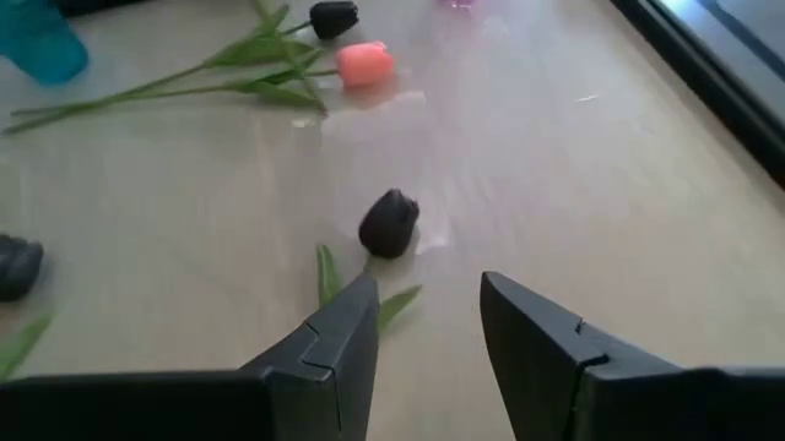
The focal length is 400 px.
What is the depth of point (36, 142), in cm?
34.4
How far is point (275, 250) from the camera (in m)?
0.284
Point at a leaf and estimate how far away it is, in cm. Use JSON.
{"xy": [394, 305], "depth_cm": 25.8}
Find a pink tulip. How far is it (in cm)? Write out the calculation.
Position in the image: (366, 63)
Edges: (337, 68), (394, 60)
Size in the image = √((394 - 337)² + (68 - 60)²) = 58 px
True size ≈ 5.0 cm
Depth = focal length · true size / size in the image = 400 · 5.0 / 58 = 34.5 cm
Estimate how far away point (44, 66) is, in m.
0.361
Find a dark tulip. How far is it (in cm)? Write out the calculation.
Position in the image: (394, 213)
Edges: (371, 252), (408, 199)
Size in the image = √((408 - 371)² + (252 - 199)²) = 65 px
True size ≈ 4.3 cm
Depth = focal length · true size / size in the image = 400 · 4.3 / 65 = 26.5 cm
